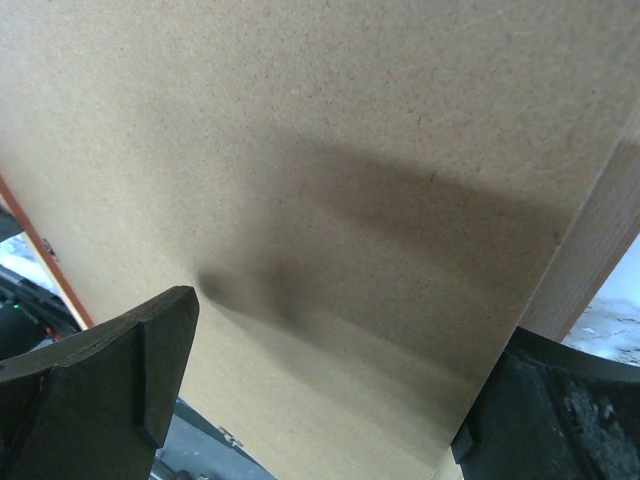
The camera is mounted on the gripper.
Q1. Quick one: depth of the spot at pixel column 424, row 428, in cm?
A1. Maybe 12.1 centimetres.

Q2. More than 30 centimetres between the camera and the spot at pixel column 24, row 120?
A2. no

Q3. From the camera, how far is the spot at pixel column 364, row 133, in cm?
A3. 7.9 centimetres from the camera.

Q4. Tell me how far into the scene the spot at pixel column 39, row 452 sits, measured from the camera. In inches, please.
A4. Roughly 2.7 inches from the viewpoint.

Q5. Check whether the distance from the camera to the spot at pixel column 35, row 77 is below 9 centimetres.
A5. no

